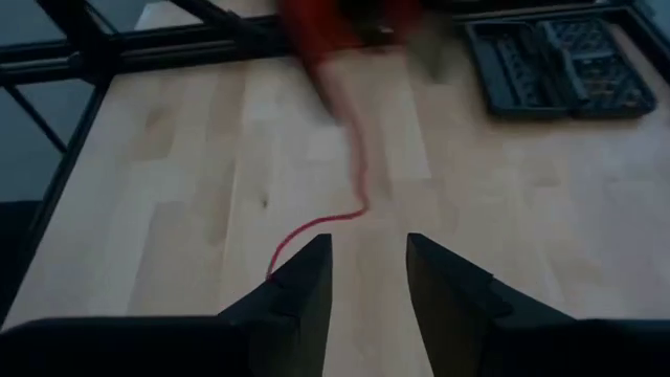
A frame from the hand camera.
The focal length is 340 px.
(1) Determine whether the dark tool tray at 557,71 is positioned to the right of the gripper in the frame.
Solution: Yep.
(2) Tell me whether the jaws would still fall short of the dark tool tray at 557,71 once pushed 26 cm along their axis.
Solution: Yep.
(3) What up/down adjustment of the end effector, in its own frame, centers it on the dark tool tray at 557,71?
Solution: 4.7 cm up.
